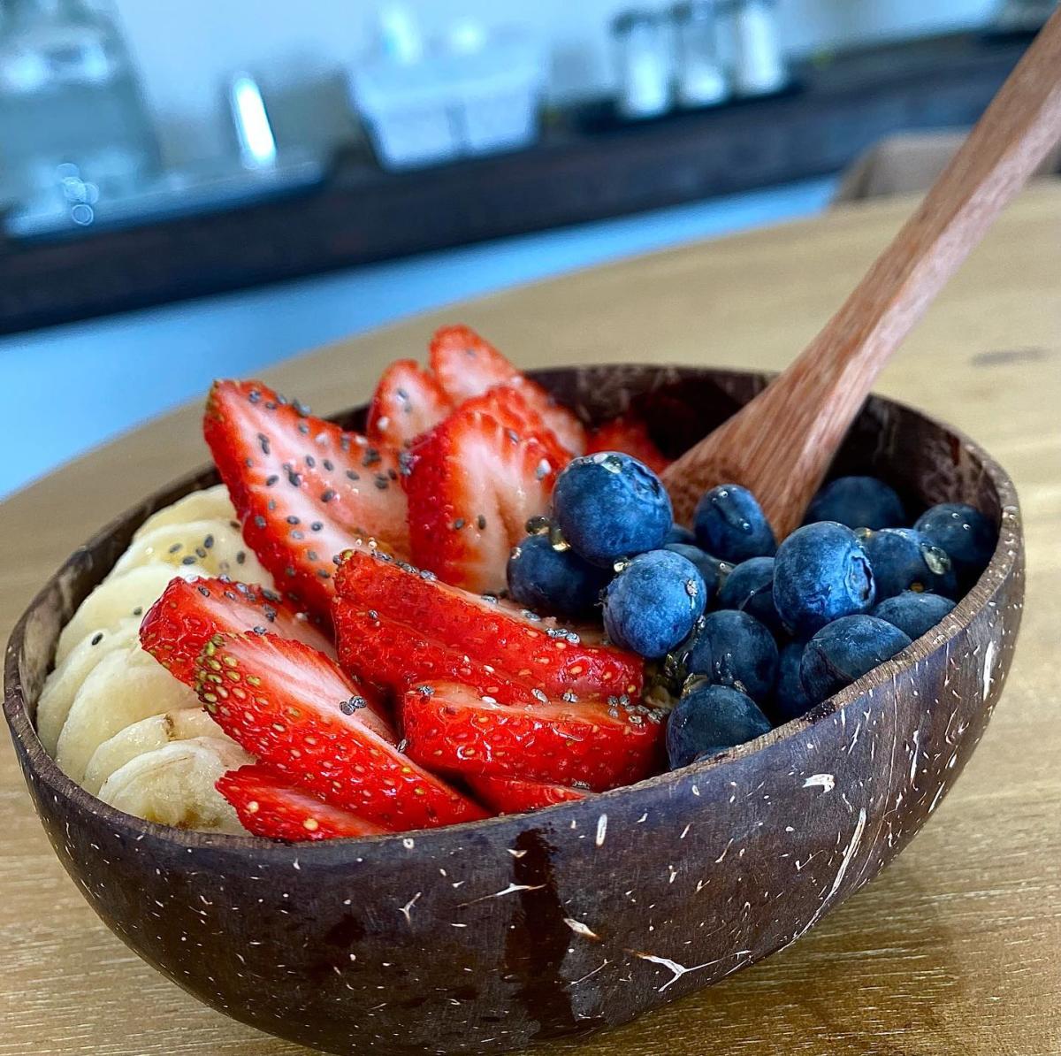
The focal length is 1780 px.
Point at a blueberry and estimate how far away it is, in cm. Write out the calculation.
Pixel: (820, 577)
Endpoints: (795, 635), (843, 526)
Size in pixels = √((843 − 795)² + (635 − 526)²) = 119 px
Physical size ≈ 1.6 cm
Distance from the camera = focal length × physical size / size in pixels = 1780 × 1.6 / 119 = 23.9 cm
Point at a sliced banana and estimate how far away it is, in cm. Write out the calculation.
Pixel: (196, 552)
Endpoints: (131, 546), (255, 558)
Size in pixels = √((255 − 131)² + (558 − 546)²) = 125 px
Physical size ≈ 1.9 cm
Distance from the camera = focal length × physical size / size in pixels = 1780 × 1.9 / 125 = 27.1 cm
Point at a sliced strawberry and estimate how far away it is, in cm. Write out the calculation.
Pixel: (477, 631)
Endpoints: (335, 585), (641, 686)
Size in pixels = √((641 − 335)² + (686 − 585)²) = 322 px
Physical size ≈ 4.3 cm
Distance from the camera = focal length × physical size / size in pixels = 1780 × 4.3 / 322 = 23.8 cm
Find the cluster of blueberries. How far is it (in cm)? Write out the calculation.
Pixel: (746, 588)
Endpoints: (508, 579), (958, 596)
Size in pixels = √((958 − 508)² + (596 − 579)²) = 450 px
Physical size ≈ 6.0 cm
Distance from the camera = focal length × physical size / size in pixels = 1780 × 6.0 / 450 = 23.7 cm
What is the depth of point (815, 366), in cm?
28.2
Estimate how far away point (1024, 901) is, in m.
0.239
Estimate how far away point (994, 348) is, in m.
0.405
